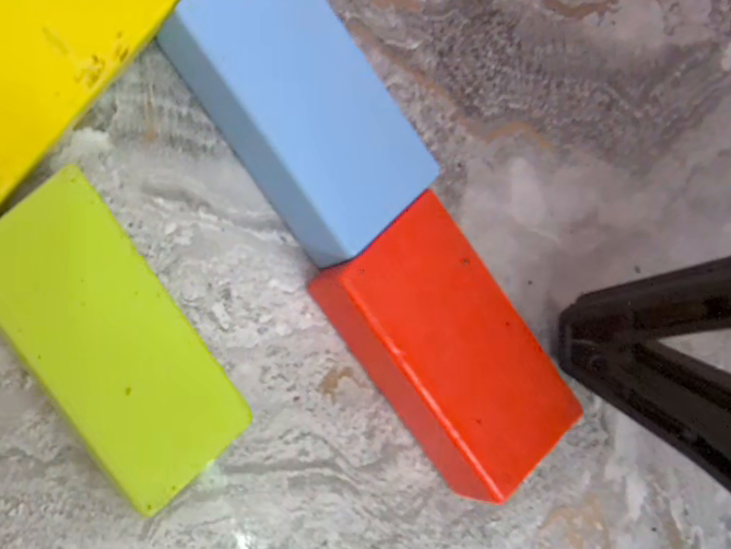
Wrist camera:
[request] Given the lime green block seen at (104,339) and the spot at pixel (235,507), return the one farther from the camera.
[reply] the spot at pixel (235,507)
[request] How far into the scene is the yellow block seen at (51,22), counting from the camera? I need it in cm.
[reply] 13.6 cm
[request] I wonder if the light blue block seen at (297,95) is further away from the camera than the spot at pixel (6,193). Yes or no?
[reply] yes
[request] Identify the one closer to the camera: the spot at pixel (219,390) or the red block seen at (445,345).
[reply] the spot at pixel (219,390)
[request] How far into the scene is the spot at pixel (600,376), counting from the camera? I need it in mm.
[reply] 197 mm
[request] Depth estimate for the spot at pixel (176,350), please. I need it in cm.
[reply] 14.0 cm
